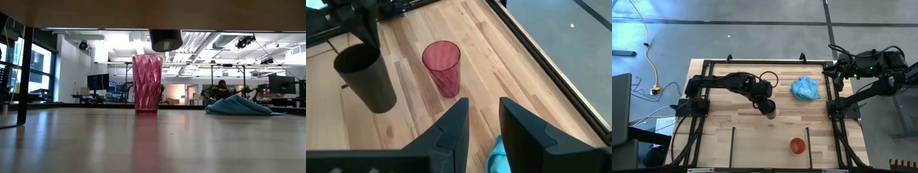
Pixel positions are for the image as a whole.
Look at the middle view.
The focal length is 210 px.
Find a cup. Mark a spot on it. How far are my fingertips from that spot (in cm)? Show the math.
Where the fingertips would meet: pixel (487, 106), depth ≈ 10.9 cm
Cup: pixel (367, 79), depth ≈ 35.8 cm
Ahead = object depth - fingertip depth = 35.8 - 10.9 = 24.9 cm
Right of the fingertips ≈ -18.1 cm
Down from the fingertips ≈ -0.3 cm
Total distance = √(ahead² + right² + down²) = √(24.9² + (-18.1)² + (-0.3)²) = 30.8 cm
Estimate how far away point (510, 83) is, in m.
0.616
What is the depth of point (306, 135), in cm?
40.5
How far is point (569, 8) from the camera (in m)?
2.067
